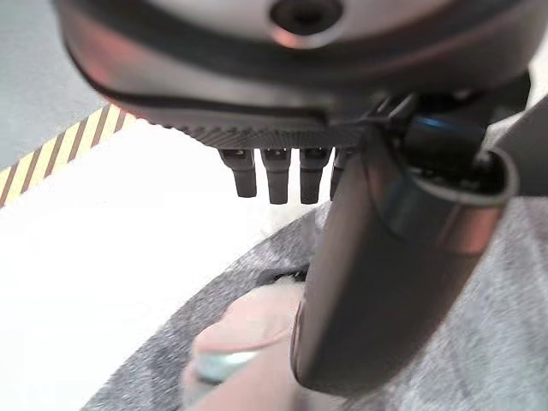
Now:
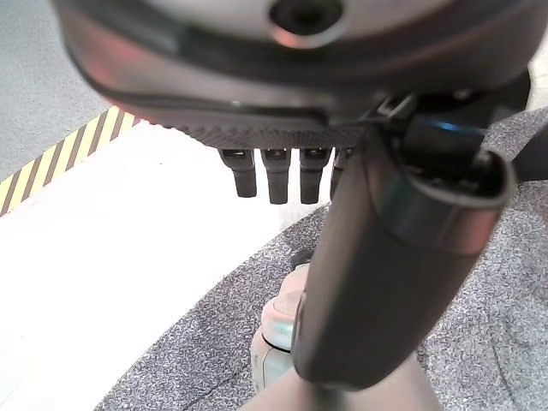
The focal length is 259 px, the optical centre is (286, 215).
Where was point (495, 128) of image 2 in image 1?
hidden
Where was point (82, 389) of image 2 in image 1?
out of view
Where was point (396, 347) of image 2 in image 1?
on the gripper
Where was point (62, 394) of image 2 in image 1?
out of view
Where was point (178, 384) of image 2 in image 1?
out of view
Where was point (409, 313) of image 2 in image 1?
on the gripper
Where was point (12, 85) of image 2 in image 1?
out of view
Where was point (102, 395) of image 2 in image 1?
out of view
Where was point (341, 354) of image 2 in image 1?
on the gripper
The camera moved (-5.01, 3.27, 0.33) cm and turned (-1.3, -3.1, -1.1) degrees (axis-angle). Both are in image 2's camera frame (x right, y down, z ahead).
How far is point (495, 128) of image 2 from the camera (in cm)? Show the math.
Match in image 1: hidden, so can't triangulate
Depth ≈ 53.9 cm
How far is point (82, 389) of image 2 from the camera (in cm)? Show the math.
Match in image 1: out of view, so can't triangulate
Depth ≈ 49.4 cm
